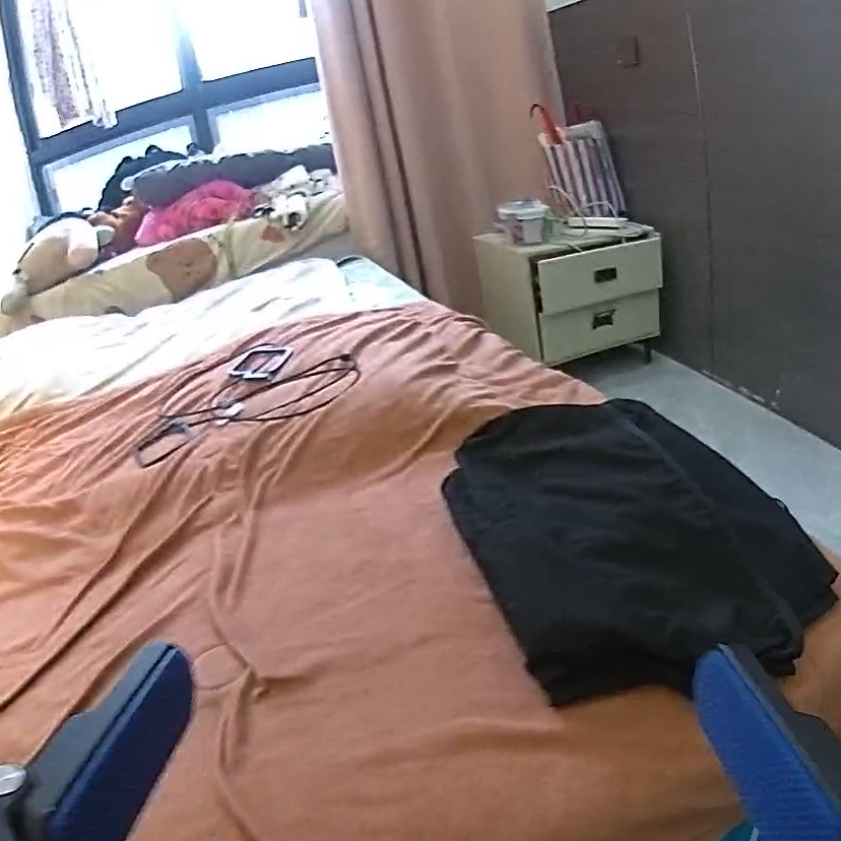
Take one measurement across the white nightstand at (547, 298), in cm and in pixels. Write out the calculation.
Physical size ≈ 49.3 cm
Edge pixels: (484, 298), (659, 300)
Size in pixels = sqrt((659 - 484)^2 + (300 - 298)^2) = 175 px
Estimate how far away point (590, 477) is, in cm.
51.5
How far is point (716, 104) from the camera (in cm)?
120.7
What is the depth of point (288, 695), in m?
0.44
